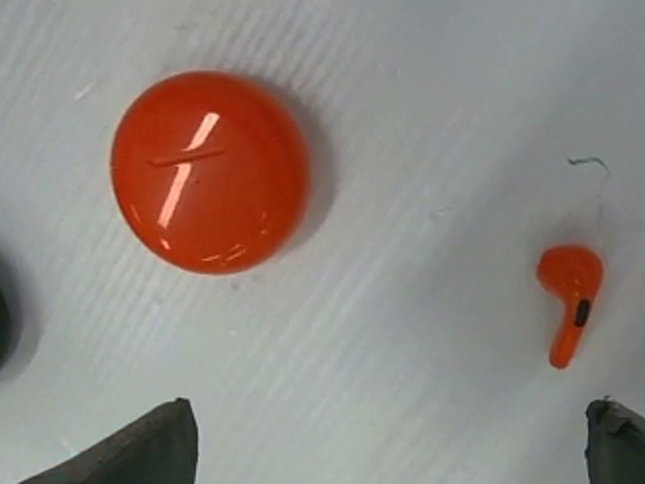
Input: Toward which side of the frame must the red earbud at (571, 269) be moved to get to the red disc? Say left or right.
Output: left
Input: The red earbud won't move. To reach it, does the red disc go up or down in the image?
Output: down
